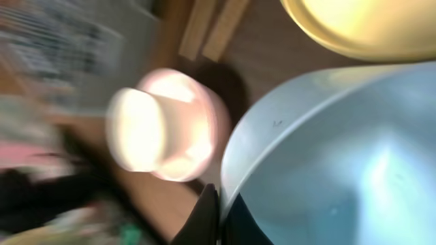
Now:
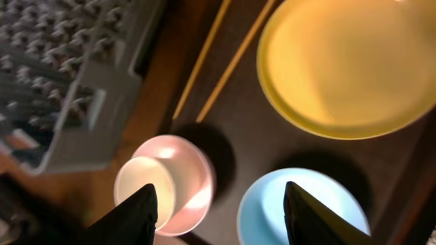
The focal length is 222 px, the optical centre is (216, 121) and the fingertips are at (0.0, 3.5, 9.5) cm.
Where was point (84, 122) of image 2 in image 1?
[99, 63]
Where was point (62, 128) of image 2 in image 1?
[84, 70]
